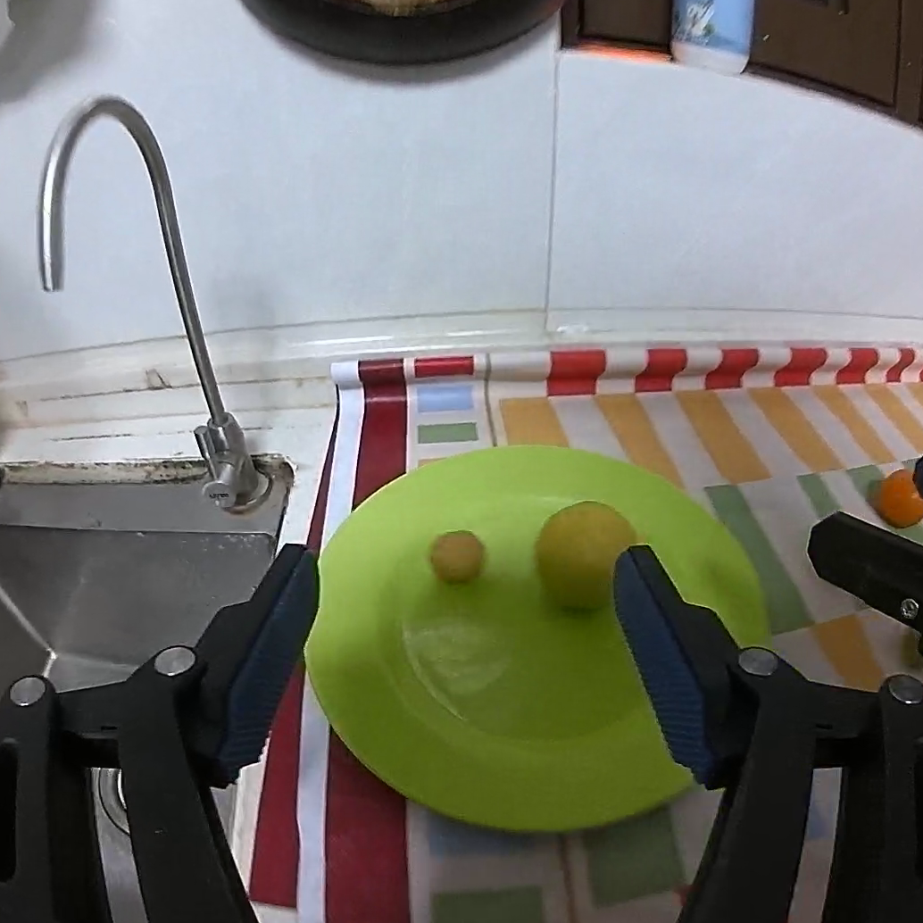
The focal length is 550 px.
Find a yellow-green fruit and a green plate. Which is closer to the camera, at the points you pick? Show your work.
Yellow-green fruit: at (578, 545), depth ≈ 23.5 cm
Green plate: at (504, 710), depth ≈ 20.9 cm
Depths: 20.9 < 23.5
Closer: green plate
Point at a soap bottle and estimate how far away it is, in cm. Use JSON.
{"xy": [722, 45], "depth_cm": 28.8}
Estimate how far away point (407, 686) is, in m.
0.215
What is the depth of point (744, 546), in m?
0.282
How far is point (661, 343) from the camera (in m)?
0.394
